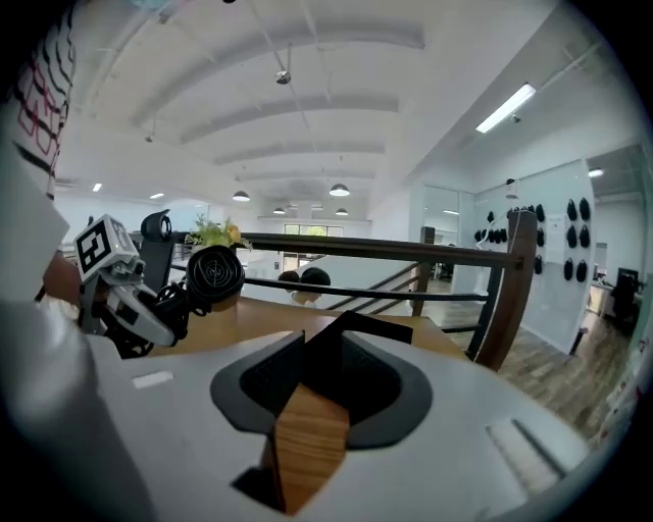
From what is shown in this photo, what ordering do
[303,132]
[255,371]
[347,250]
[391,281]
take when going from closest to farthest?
1. [255,371]
2. [347,250]
3. [391,281]
4. [303,132]

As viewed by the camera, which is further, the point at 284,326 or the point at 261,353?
the point at 284,326

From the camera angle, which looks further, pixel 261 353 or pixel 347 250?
pixel 347 250

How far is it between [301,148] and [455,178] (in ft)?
13.424

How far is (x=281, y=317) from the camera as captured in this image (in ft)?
1.804

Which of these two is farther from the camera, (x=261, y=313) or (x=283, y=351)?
(x=261, y=313)

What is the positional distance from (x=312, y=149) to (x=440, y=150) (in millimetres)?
3508

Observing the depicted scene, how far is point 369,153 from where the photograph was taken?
3.854 m

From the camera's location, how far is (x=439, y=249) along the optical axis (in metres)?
0.606

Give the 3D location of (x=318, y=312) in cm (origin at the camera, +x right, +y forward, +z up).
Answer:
(-2.1, 61.0, -22.4)

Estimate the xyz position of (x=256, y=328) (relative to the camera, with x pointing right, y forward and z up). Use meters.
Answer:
(-0.219, 0.456, -0.233)

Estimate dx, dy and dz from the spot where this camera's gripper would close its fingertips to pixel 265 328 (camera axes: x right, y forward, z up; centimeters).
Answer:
(-18.3, 35.6, -18.0)

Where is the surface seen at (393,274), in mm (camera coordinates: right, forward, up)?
(983, 2077, -244)

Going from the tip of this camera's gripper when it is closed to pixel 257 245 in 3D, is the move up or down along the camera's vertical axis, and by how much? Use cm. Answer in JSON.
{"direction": "up", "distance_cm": 11.4}

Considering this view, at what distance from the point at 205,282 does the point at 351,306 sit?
198.9cm

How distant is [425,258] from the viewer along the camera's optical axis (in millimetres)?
626

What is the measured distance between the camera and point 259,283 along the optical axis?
2.582 feet

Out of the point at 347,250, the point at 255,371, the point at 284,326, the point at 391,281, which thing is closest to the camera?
the point at 255,371

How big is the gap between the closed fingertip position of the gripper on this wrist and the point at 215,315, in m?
0.579

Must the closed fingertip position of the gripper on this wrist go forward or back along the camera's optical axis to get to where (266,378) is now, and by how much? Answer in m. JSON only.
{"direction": "back", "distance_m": 0.045}

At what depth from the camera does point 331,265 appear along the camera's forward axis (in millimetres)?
2200

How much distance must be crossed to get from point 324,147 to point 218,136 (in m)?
2.934

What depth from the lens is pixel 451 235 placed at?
3.028 metres

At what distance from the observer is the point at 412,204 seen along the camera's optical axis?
9.713ft

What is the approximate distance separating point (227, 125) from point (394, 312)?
208.79 inches

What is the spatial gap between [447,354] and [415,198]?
11.321 feet

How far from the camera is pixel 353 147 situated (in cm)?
370.2
